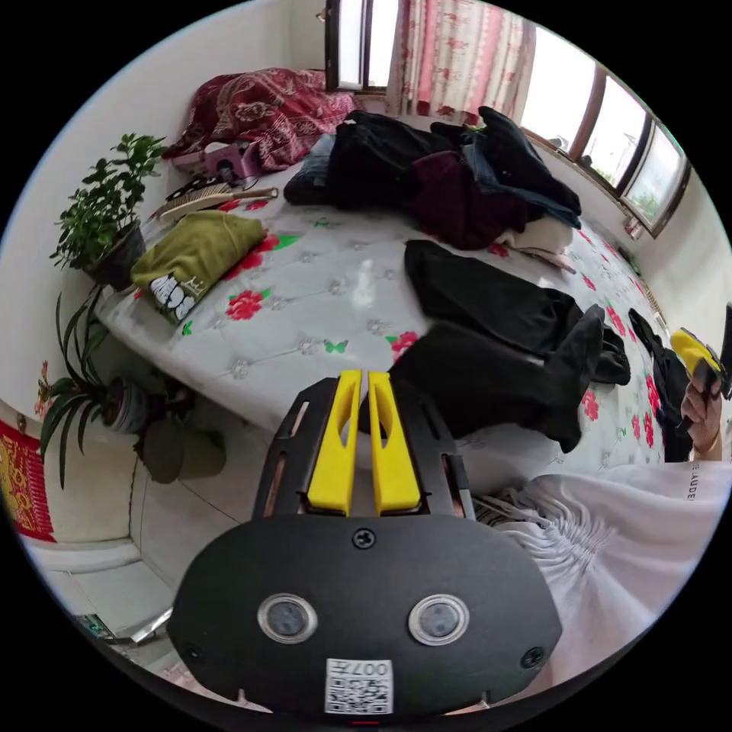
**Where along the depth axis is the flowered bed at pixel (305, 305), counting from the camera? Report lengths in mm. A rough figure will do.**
434

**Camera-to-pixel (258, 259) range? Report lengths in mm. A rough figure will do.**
489

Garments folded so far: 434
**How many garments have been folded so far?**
So far, 434 garments have been folded.

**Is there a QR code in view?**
Yes, there is a QR code on a white label.

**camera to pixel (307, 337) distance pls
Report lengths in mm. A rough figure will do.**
401

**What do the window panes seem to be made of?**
Clear glass

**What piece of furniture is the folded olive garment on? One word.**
Bed

